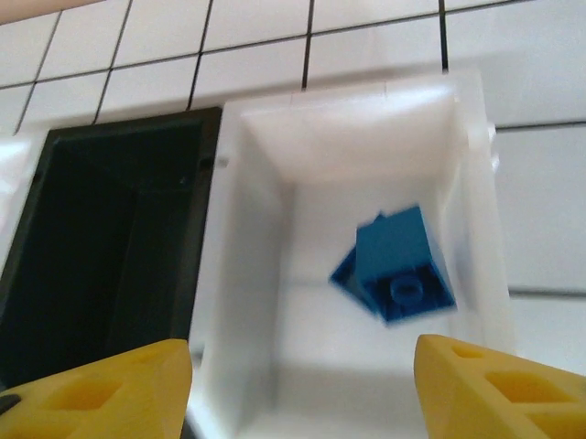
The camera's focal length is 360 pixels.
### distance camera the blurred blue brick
15.5 centimetres

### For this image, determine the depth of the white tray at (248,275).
18.3 centimetres

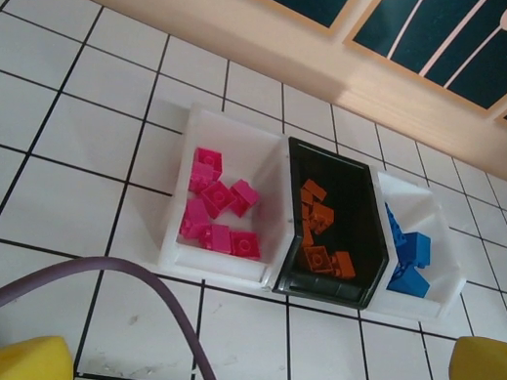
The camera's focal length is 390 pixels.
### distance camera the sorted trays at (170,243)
35.2 centimetres

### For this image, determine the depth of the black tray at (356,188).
50.2 centimetres

